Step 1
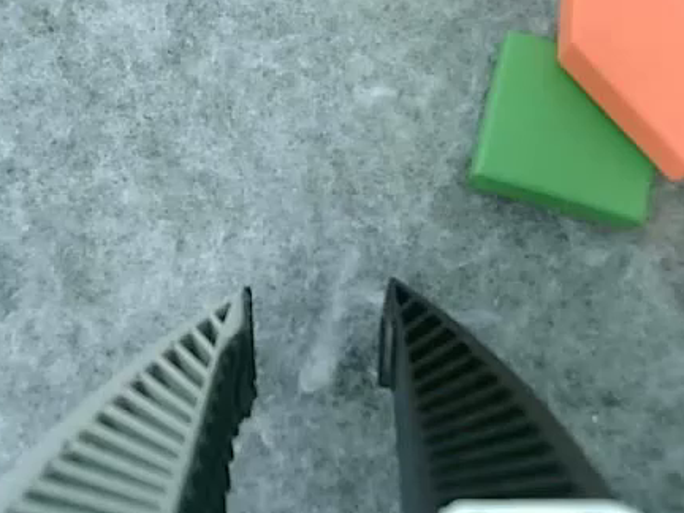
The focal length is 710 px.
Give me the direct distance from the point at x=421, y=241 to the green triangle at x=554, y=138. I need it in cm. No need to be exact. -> 3 cm.
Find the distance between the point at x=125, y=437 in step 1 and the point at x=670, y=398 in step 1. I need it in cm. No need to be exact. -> 11 cm.
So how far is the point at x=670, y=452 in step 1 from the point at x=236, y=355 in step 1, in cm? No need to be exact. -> 9 cm.
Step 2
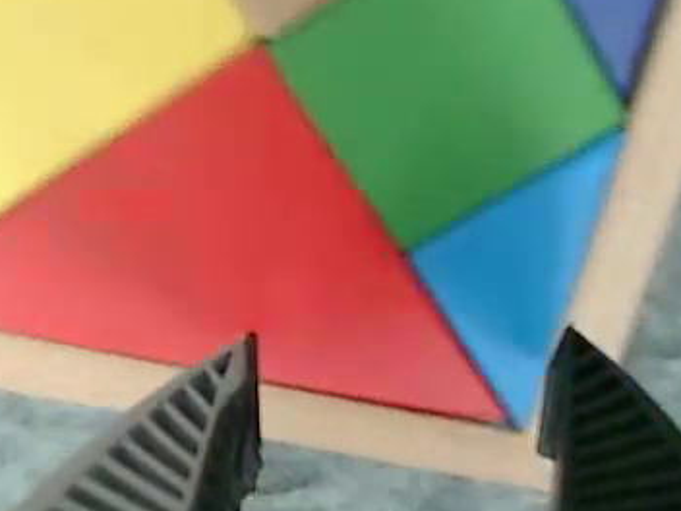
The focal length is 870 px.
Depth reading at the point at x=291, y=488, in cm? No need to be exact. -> 15 cm.
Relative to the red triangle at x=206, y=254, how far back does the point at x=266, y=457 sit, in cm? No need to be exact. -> 2 cm.
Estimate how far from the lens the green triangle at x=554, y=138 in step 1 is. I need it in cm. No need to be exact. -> 15 cm.
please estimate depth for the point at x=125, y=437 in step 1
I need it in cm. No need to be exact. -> 10 cm.
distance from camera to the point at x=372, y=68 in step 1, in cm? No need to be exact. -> 16 cm.
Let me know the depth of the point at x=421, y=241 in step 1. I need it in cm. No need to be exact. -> 15 cm.
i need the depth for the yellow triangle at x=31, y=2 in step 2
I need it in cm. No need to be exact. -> 12 cm.
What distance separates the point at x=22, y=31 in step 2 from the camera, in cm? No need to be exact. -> 12 cm.
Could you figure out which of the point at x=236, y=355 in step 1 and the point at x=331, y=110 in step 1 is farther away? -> The point at x=331, y=110 in step 1.
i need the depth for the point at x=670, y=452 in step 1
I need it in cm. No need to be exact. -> 15 cm.
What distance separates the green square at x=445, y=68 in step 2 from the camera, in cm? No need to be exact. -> 12 cm.
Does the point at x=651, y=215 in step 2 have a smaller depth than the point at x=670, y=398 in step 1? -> Yep.
